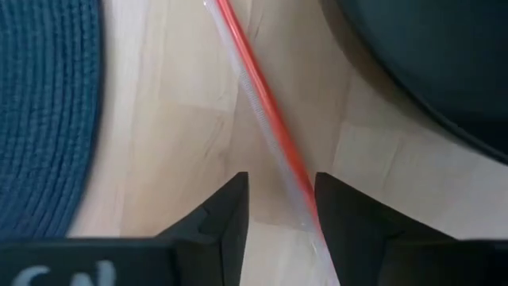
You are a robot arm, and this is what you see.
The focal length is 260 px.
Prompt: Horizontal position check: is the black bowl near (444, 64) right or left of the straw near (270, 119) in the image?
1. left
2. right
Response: 2

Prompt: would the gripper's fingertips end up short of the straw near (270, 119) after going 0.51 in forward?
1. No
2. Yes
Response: 2

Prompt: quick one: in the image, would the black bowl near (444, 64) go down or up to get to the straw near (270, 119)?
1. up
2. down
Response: 2

